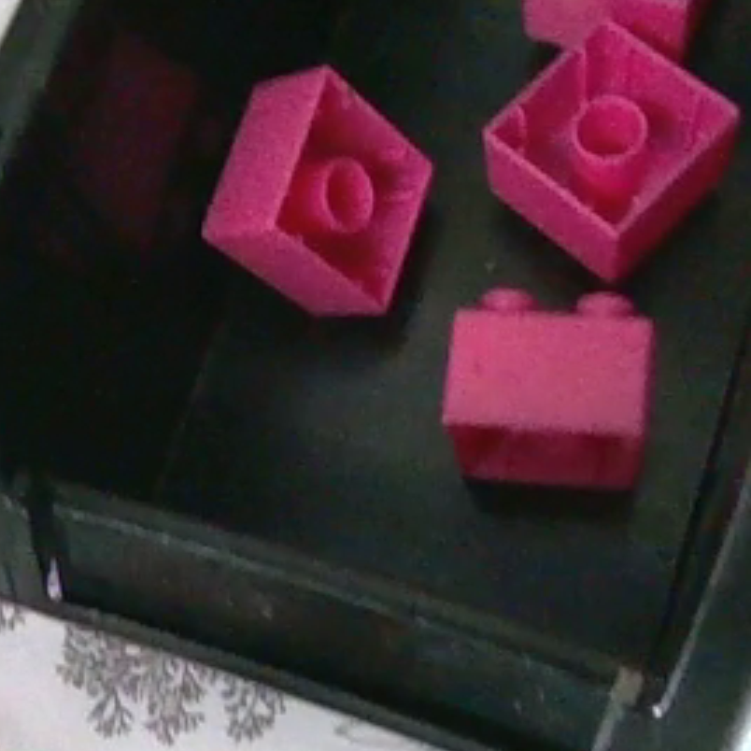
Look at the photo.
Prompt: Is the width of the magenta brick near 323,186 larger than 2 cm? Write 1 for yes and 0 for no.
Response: 1

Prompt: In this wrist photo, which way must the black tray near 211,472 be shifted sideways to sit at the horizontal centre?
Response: Right

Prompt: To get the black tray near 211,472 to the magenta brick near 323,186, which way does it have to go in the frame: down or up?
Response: Up

